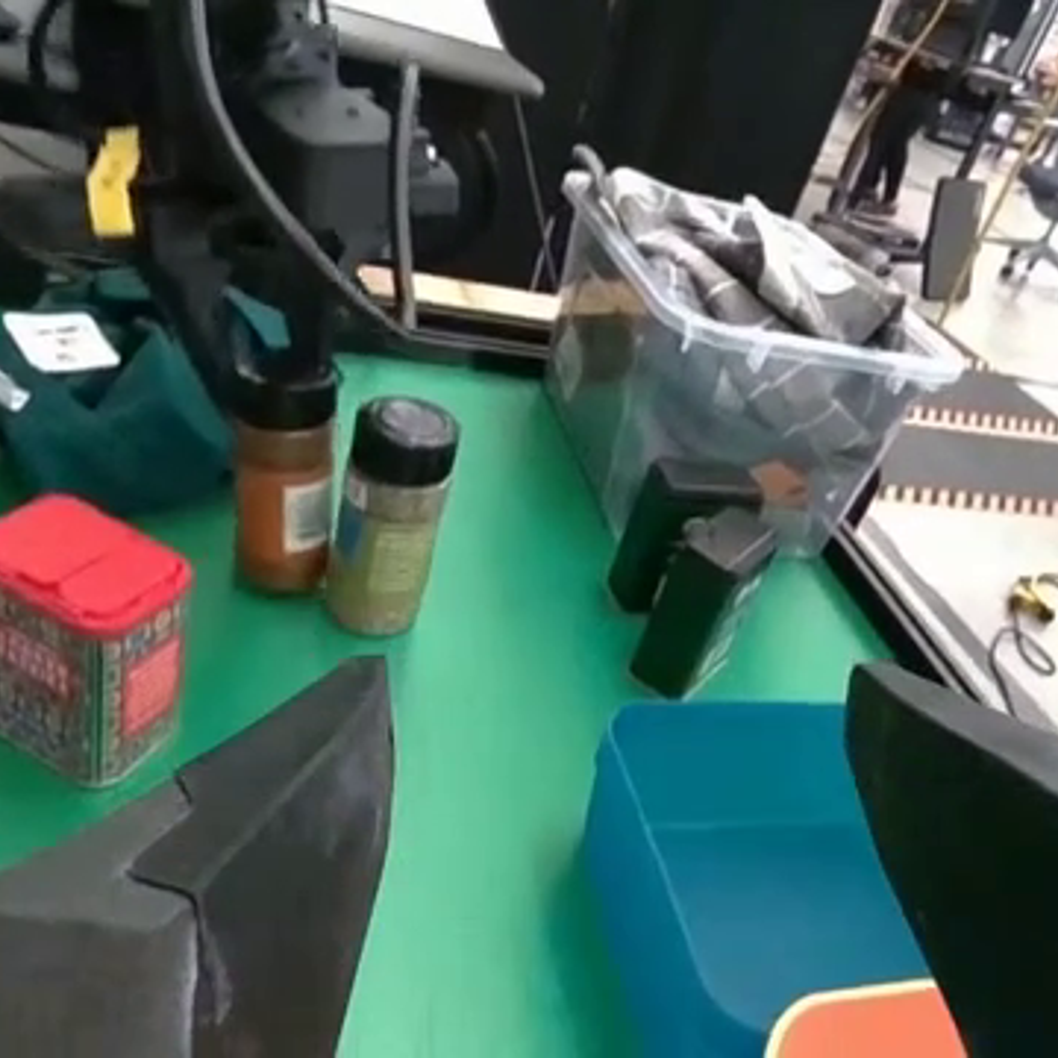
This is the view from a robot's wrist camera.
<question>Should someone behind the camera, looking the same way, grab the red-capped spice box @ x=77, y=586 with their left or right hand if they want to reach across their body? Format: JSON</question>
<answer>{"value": "right"}</answer>
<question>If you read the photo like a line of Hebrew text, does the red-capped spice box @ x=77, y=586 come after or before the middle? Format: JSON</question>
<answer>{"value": "after"}</answer>
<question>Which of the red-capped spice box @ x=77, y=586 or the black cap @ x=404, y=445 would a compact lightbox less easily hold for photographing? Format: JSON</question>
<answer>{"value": "the red-capped spice box"}</answer>
